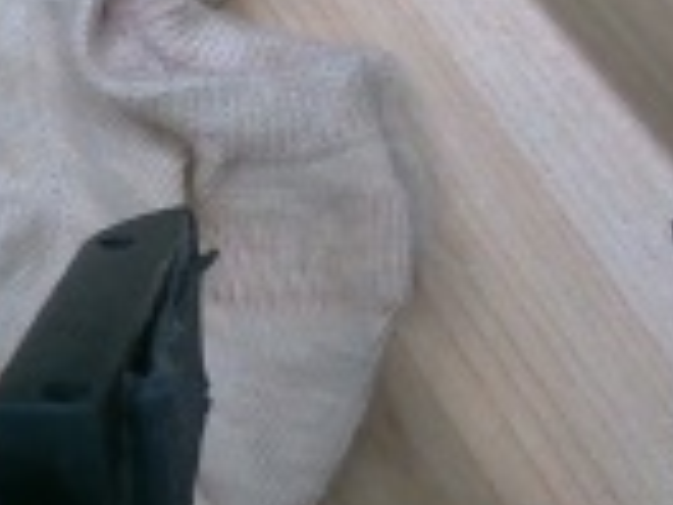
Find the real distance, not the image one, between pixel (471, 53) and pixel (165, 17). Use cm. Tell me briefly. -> That's roughly 5 cm.
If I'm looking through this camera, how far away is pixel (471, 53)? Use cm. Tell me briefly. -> About 16 cm.
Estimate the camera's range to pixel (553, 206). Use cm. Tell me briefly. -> It's 16 cm away.
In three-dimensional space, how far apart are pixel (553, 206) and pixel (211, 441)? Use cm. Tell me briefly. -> Roughly 6 cm.
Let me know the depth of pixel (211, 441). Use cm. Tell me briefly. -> Approximately 15 cm.
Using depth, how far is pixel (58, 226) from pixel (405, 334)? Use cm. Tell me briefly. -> roughly 5 cm
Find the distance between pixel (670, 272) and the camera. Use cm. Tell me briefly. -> 15 cm.
